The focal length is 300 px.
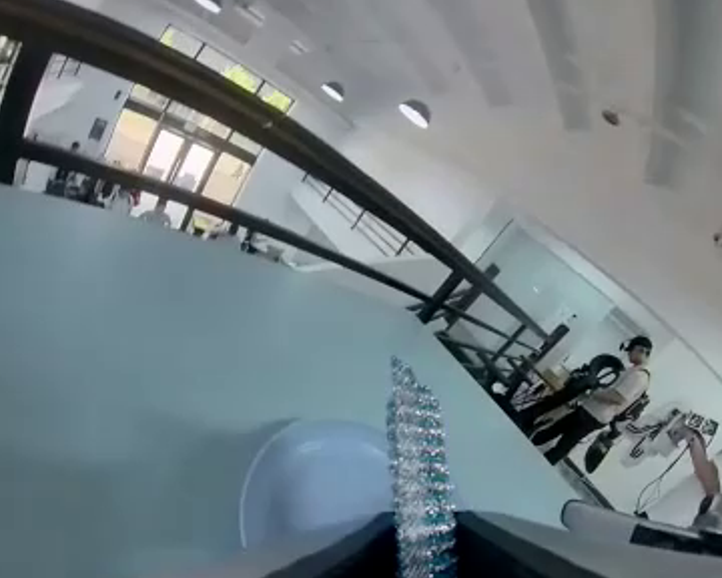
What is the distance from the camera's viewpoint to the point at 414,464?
8.4cm

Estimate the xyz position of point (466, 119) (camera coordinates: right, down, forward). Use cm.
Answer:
(163.2, -293.0, 482.3)

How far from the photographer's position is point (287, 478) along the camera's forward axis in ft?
0.773

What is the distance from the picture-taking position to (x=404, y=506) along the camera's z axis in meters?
0.076

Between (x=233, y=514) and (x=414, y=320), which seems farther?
(x=414, y=320)

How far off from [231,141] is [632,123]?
22.671 feet

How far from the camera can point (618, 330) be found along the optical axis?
12.526 feet

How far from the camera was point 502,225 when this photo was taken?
519.6 cm

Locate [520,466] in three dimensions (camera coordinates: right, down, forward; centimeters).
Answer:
(35.7, 39.5, 54.3)

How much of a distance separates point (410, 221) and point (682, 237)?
4081 mm

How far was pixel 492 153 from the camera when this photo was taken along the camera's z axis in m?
4.458

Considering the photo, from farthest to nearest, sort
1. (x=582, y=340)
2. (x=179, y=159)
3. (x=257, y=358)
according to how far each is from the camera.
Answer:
(x=179, y=159) > (x=582, y=340) > (x=257, y=358)

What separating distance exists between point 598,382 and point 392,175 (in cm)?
533.2

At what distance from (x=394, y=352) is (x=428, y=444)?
60.5 cm

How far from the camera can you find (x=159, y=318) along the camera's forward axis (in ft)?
1.153

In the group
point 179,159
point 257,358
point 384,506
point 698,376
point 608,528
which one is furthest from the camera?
point 179,159

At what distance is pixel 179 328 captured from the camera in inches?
14.07

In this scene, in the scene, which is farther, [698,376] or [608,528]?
[698,376]

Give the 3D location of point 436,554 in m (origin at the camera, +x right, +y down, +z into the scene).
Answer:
(0.020, 0.079, 0.066)

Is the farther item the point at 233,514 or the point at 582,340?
the point at 582,340

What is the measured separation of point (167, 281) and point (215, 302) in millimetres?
74

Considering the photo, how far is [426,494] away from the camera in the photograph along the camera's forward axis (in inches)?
3.09

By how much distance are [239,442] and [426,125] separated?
15.984 ft
